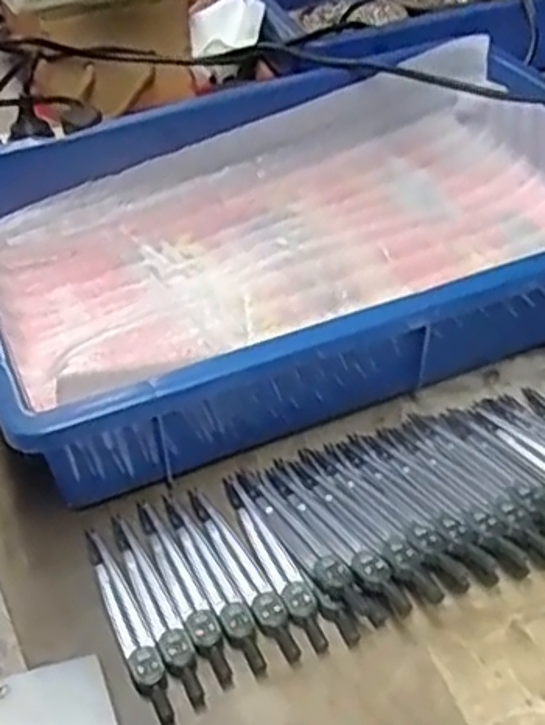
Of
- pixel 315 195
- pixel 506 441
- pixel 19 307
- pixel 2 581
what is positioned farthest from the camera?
pixel 315 195

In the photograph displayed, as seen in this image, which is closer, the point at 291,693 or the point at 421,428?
the point at 291,693

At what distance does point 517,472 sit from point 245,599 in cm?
15.0

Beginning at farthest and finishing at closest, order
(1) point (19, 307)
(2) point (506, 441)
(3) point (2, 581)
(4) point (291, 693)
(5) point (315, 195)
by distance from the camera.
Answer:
(5) point (315, 195) > (1) point (19, 307) > (2) point (506, 441) > (3) point (2, 581) > (4) point (291, 693)

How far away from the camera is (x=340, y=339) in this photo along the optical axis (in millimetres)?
440

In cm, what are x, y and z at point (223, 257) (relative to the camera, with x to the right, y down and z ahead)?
(-3.3, -7.0, 59.6)

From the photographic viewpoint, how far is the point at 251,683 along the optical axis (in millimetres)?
375

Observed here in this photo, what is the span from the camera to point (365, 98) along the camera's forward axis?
0.664 meters

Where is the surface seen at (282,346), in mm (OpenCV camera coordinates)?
(5, -8, 427)

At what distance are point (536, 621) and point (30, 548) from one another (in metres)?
0.243

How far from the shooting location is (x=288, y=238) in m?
0.598

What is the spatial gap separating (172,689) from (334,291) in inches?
10.56

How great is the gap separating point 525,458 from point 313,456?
10.8cm

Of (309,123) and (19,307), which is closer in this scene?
(19,307)

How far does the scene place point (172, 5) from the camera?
2.469 feet

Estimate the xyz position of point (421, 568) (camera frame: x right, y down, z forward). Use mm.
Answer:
(67, 94, 402)

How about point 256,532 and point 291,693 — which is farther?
point 256,532

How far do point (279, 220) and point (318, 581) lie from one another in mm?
305

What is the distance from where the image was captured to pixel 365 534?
0.416 metres

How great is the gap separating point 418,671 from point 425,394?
6.79 inches

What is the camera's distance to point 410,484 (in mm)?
444

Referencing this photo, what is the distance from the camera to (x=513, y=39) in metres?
0.735

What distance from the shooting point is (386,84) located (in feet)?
2.182
